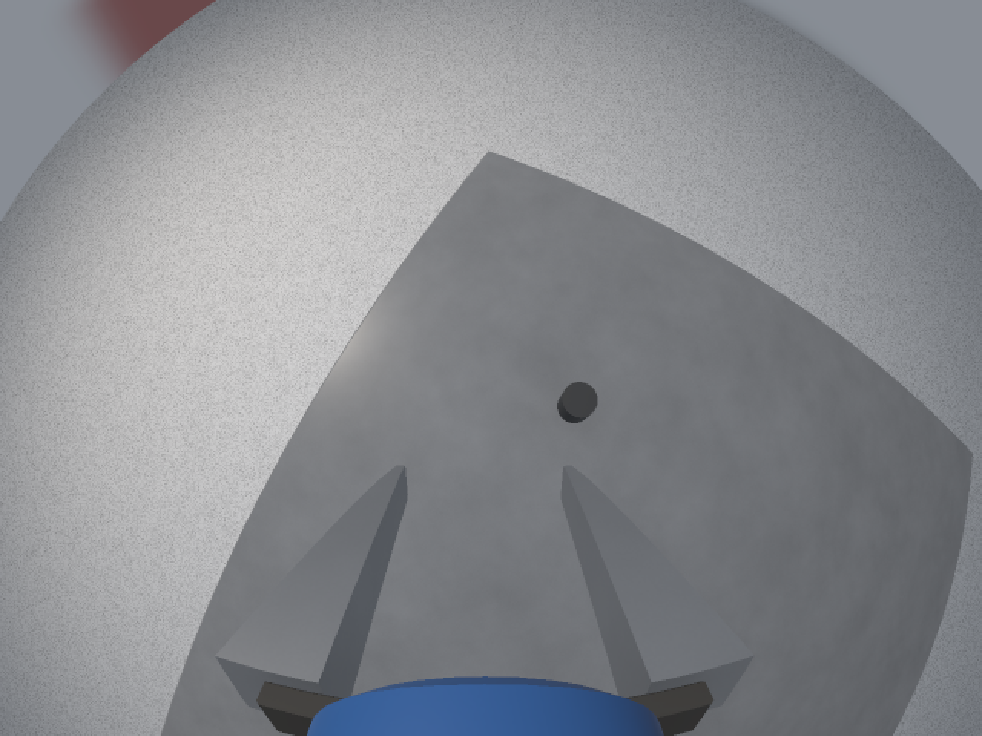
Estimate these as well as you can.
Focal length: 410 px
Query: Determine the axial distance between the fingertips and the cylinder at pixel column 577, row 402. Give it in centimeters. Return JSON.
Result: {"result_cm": 11.4}
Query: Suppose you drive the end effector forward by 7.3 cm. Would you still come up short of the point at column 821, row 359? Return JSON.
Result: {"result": true}
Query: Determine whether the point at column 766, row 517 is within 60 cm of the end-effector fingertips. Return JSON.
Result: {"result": true}
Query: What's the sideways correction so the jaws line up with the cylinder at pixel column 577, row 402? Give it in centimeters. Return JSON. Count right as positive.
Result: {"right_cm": 6.1}
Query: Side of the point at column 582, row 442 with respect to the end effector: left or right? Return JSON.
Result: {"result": "right"}
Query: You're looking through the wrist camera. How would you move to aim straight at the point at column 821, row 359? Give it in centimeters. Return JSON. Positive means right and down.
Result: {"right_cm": 31.6, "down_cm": -1.7}
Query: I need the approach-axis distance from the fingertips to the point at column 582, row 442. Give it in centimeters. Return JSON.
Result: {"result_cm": 12.0}
